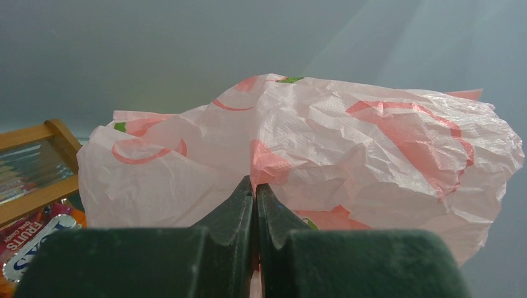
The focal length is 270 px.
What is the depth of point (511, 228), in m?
0.534
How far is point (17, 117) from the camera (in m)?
0.572
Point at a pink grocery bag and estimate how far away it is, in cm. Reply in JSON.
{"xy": [376, 158], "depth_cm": 13.7}
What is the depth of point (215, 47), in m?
0.642
